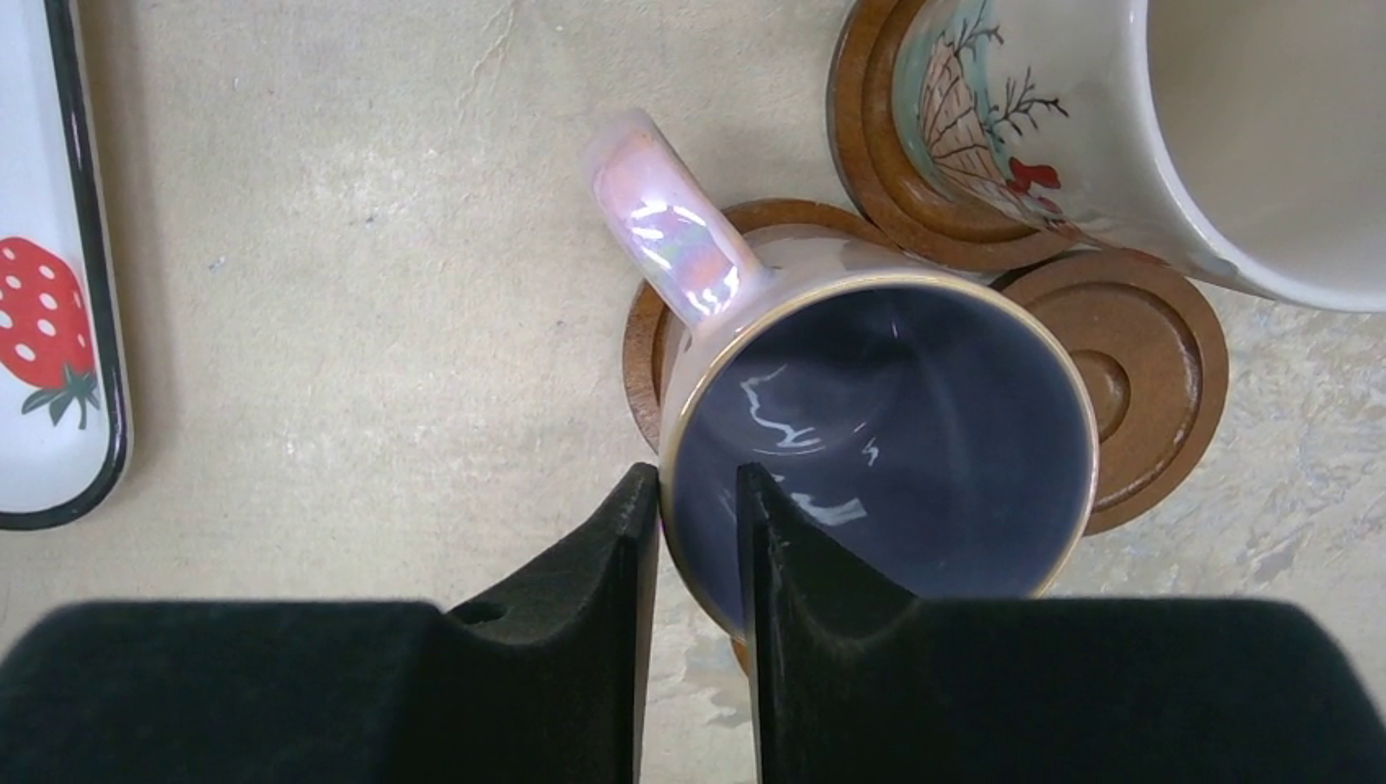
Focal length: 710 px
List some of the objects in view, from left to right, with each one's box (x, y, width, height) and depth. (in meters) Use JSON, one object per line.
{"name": "white strawberry tray", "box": [0, 0, 129, 531], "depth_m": 0.249}
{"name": "round wooden coaster", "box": [623, 199, 276, 252], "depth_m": 0.243}
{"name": "round wooden coaster", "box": [827, 0, 247, 273], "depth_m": 0.229}
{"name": "white floral mug", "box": [891, 0, 495, 312], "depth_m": 0.173}
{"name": "round wooden coaster", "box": [1002, 252, 227, 284], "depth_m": 0.254}

